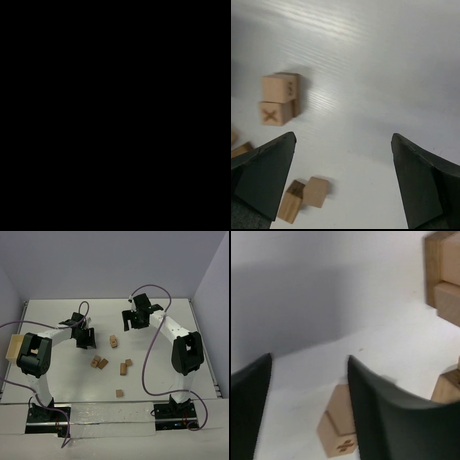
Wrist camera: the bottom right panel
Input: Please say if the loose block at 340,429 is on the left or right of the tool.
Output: Right
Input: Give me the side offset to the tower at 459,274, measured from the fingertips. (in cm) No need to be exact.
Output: Right 10 cm
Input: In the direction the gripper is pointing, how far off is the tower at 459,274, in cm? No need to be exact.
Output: Roughly 3 cm
